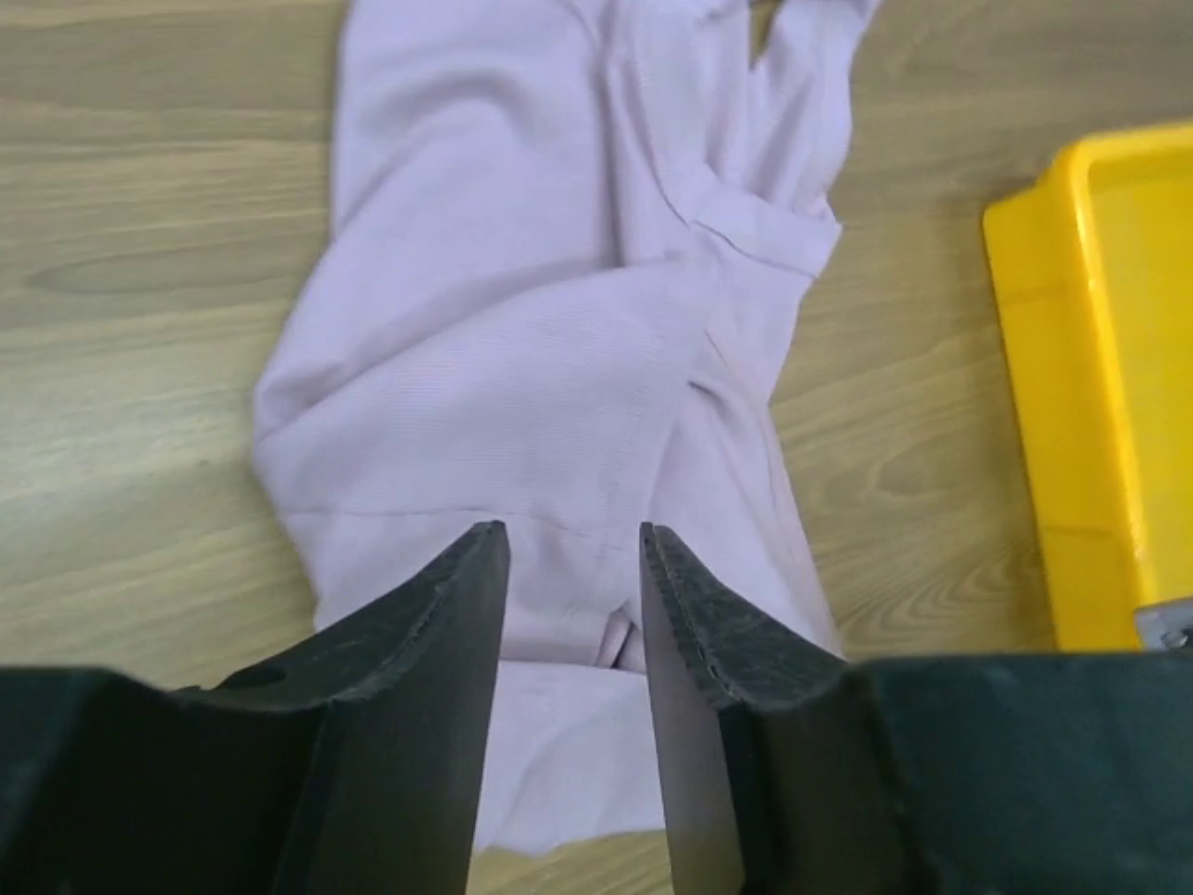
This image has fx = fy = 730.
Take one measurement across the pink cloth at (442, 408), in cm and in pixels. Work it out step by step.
Physical size ≈ 20.7 cm
Endpoints: (256, 397), (773, 430)
Size in pixels = √((773 − 256)² + (430 − 397)²) = 518 px
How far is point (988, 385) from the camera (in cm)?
38.5
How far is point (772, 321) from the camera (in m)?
0.333
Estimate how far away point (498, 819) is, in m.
0.285
